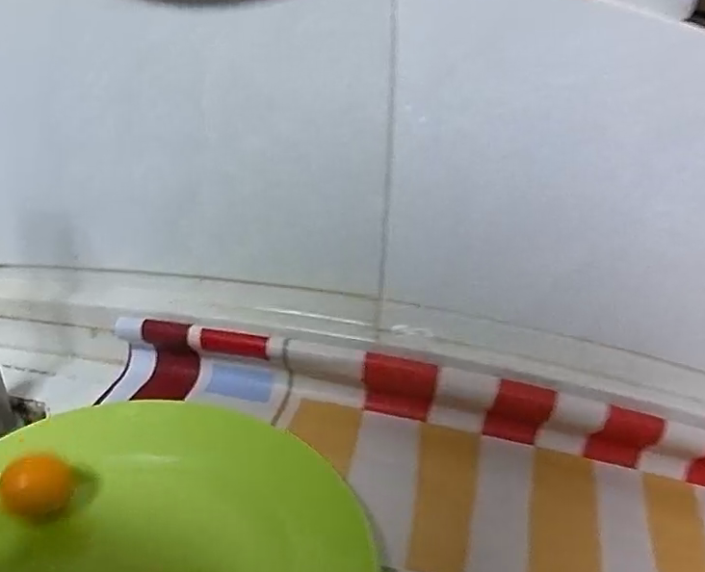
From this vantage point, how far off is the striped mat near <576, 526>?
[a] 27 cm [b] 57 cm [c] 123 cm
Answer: a
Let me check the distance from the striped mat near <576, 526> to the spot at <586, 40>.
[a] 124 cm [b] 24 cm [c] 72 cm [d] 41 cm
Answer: b
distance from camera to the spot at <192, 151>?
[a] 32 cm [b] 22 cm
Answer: a
